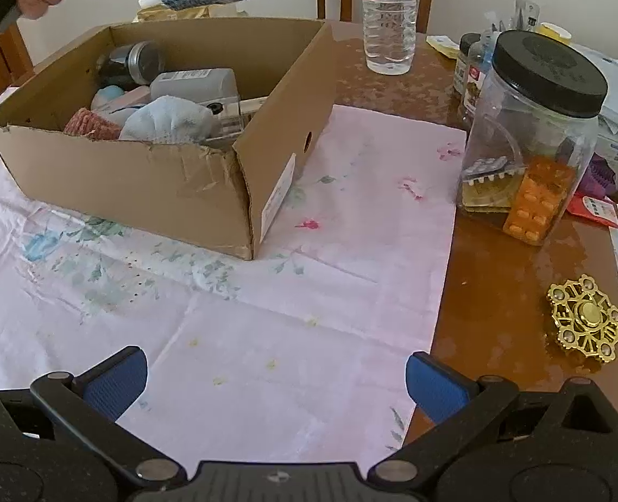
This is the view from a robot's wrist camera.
**How far does the camera sit from the dark jar @ (131, 61), in centimeters? A rough figure will do.**
38 cm

**What distance is the pink cloth @ (237, 321) from the camera at, in centimeters? A rough figure will do.**
27 cm

**What's the depth to the surface at (316, 205), in centimeters? A rough figure will do.**
33 cm

**Work out which of the open cardboard box @ (182, 191) and the surface at (360, 231) is closer to the camera.**
the open cardboard box @ (182, 191)

**What's the depth of the large black-lidded jar @ (536, 126) in this frame, in centimeters? A rough figure will do.**
24 cm

**Estimate the real-world distance between the pink cloth @ (237, 321) and the large black-lidded jar @ (536, 126). [centimeters] A rough figure will do.**
25 cm

**dist the pale blue sock @ (169, 120) to the gold spinner @ (585, 319), in centimeters? A rough figure will do.**
33 cm

